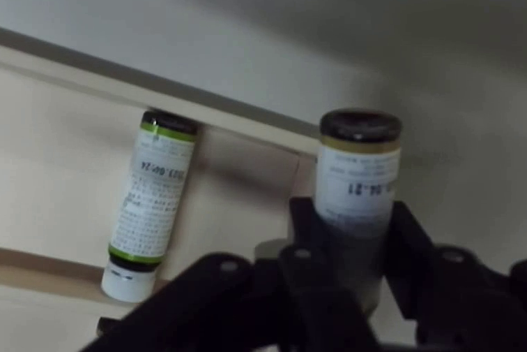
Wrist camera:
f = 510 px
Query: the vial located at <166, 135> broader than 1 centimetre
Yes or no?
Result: Yes
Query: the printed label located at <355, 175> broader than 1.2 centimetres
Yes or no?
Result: Yes
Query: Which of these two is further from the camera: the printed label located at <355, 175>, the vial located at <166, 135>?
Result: That would be the vial.
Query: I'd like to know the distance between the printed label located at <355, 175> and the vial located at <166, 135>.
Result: Around 86 millimetres.
